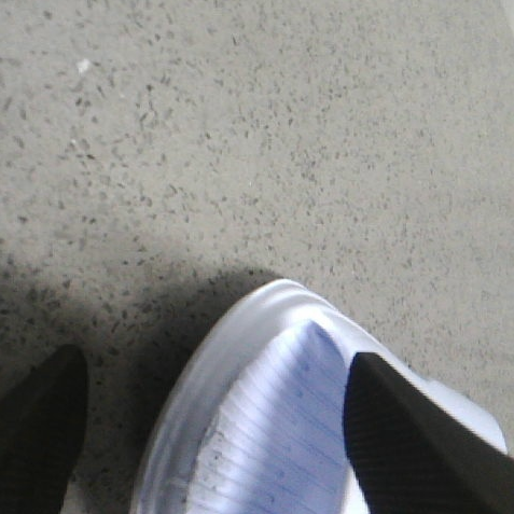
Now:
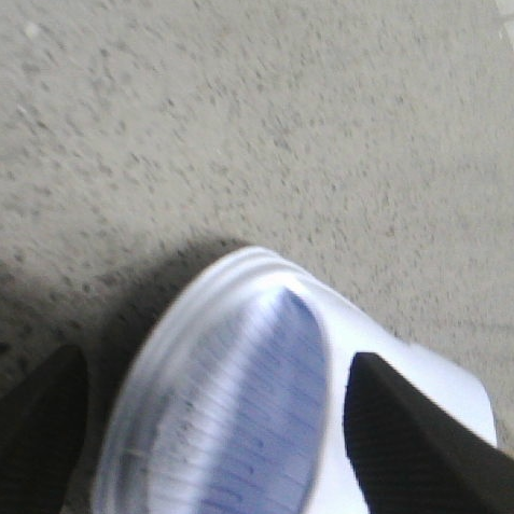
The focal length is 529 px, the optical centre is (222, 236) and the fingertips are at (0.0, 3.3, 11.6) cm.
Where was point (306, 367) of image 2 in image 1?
[327, 399]
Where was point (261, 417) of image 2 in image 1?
[283, 447]
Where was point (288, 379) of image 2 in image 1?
[310, 411]
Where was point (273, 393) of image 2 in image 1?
[295, 424]
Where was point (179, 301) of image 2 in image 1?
[215, 332]
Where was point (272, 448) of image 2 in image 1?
[291, 478]
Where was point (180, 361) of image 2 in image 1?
[215, 392]
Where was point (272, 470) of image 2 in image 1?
[290, 499]
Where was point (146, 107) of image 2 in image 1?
[185, 139]
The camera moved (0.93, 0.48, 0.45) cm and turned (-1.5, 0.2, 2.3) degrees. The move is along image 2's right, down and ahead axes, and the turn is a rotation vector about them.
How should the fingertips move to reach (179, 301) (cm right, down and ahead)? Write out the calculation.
In image 1: (215, 332)
Lens distortion: small
Without the rotation = (215, 332) rotated by (1.5, -0.2, -2.3) degrees = (217, 318)
Shift in x = 217 - 179 = 38 px
Pixels from centre = 217 - 222 = -5 px
Depth = (focal length * move right - pixels from centre * move ahead) / shift = (529 * 0.93 - (-5) * 0.45) / 38 = (491.97 - (-2.25)) / 38 = 494.22 / 38 = 13.0 cm
Right of the camera = (x - centre x) * depth / focal length = (179 - 222) * 13.0 / 529 = -1.1 cm
Down from the camera = (y - centre y) * depth / focal length = (301 - 236) * 13.0 / 529 = 1.6 cm
From the fingertips = (right, down, depth) - fingertips = (-1.1, 1.6, 13.0) - (0.0, 3.3, 11.6) = (-1.1, -1.7, 1.4) cm
Between the fingers? no
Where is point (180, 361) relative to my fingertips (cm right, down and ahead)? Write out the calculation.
In image 1: (215, 392)
Lens distortion: small
Without the rotation = (215, 392) rotated by (1.5, -0.2, -2.3) degrees = (219, 377)
Shift in x = 219 - 180 = 39 px
Pixels from centre = 219 - 222 = -3 px
Depth = (focal length * move right - pixels from centre * move ahead) / shift = (529 * 0.93 - (-3) * 0.45) / 39 = (491.97 - (-1.35)) / 39 = 493.32 / 39 = 12.6 cm
Right of the camera = (x - centre x) * depth / focal length = (180 - 222) * 12.6 / 529 = -1.0 cm
Down from the camera = (y - centre y) * depth / focal length = (361 - 236) * 12.6 / 529 = 3.0 cm
From the fingertips = (right, down, depth) - fingertips = (-1.0, 3.0, 12.6) - (0.0, 3.3, 11.6) = (-1.0, -0.3, 1.0) cm
Between the fingers? maybe
